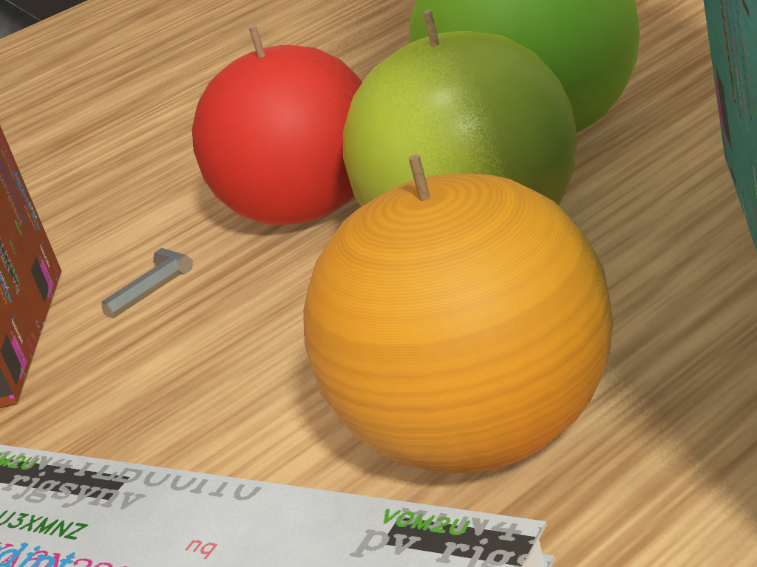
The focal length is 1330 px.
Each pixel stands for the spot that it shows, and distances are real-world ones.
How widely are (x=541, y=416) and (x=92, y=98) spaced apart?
15.75 inches

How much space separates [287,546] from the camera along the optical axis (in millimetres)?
290

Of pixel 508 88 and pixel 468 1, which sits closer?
pixel 508 88

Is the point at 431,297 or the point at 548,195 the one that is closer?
the point at 431,297

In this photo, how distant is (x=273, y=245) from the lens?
445 millimetres

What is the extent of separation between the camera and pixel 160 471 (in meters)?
0.327

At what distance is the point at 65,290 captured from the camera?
1.492 ft

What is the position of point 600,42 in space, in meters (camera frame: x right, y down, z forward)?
(0.070, -0.076, 0.421)

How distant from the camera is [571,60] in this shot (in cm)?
41.8

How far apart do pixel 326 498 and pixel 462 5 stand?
186mm

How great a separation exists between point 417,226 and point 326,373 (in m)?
0.039

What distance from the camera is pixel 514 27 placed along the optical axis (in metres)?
0.415

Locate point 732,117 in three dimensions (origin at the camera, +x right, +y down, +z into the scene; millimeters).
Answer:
(97, -46, 366)

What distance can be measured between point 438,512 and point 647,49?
278 millimetres

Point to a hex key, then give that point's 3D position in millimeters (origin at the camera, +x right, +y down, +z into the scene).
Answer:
[148, 281], at (-75, -1, 434)

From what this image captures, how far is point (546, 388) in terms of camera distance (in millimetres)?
282

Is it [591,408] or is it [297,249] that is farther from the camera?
[297,249]

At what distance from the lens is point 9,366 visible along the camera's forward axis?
1.298 ft
